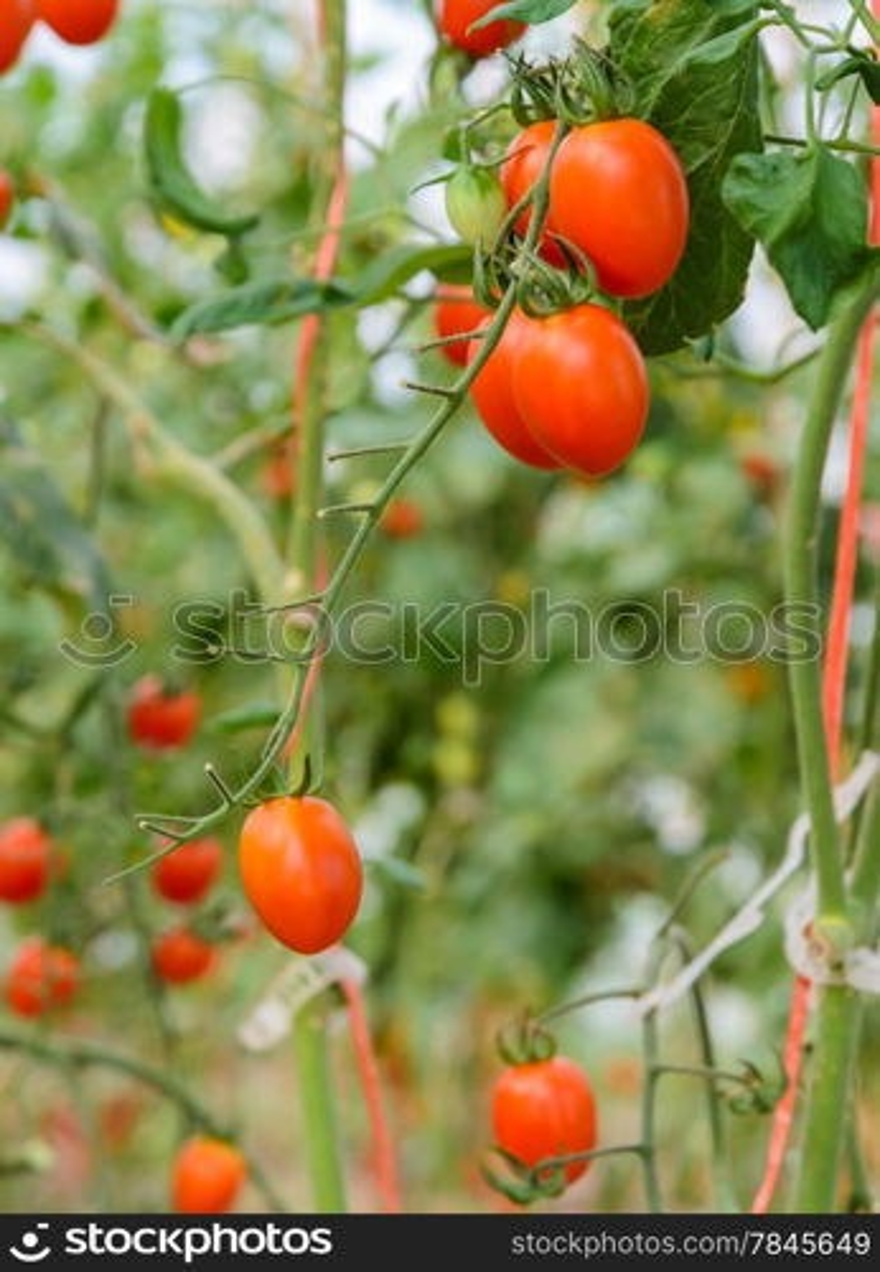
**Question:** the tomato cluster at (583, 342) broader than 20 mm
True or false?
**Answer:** True

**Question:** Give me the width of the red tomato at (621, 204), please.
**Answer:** 31 mm

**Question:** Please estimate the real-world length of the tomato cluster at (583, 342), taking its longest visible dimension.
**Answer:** 81 mm

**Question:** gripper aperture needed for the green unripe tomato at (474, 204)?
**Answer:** 15 mm

